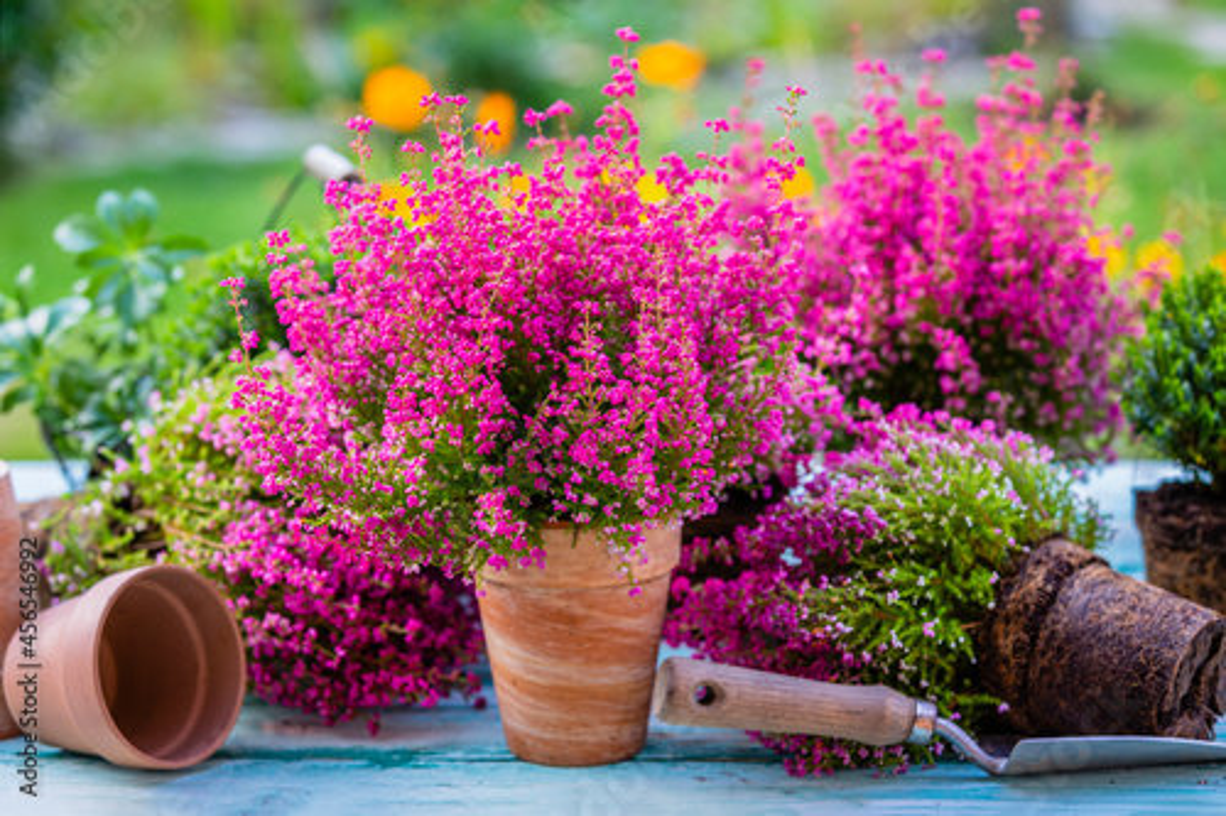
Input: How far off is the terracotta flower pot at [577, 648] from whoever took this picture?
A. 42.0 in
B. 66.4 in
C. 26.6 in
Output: A.
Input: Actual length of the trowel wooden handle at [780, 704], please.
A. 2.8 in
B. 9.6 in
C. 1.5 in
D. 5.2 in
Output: D.
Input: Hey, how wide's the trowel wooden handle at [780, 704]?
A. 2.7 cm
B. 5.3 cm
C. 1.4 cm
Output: A.
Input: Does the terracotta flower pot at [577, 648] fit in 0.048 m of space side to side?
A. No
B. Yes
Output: A.
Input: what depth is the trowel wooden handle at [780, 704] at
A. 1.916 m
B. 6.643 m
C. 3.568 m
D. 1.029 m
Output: D.
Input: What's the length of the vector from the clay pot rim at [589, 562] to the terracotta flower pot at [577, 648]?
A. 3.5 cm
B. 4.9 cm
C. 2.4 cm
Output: B.
